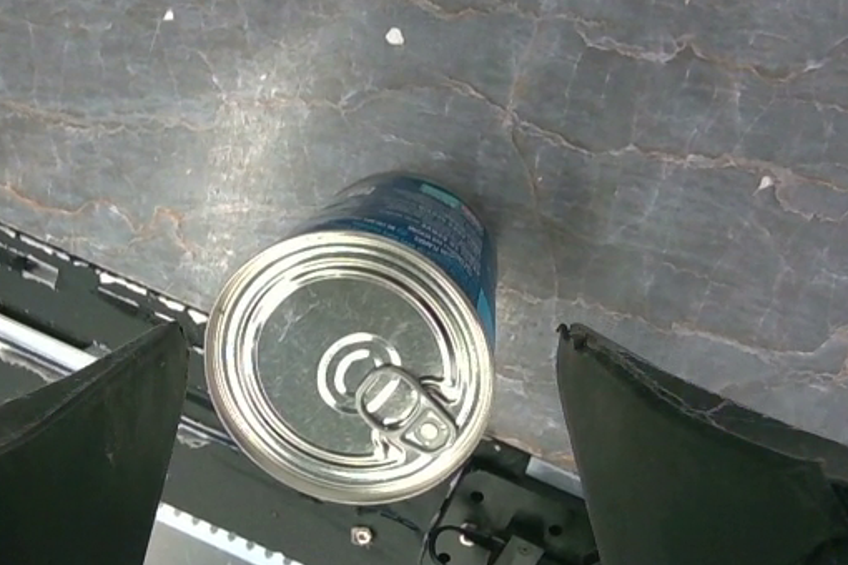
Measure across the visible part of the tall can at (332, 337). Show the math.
True size ~ 8.3 cm
Opposite edges: (206, 334), (492, 341)
Apparent size = sqrt((492 - 206)**2 + (341 - 334)**2) = 286 px
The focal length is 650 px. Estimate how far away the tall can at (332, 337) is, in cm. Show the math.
Depth = focal length * true size / apparent size = 650 * 8.3 / 286 = 18.9 cm
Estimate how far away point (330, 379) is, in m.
0.192
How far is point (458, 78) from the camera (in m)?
0.262
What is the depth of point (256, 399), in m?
0.196
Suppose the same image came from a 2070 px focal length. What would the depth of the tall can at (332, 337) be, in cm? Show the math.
Depth = focal length * true size / apparent size = 2070 * 8.3 / 286 = 60.1 cm
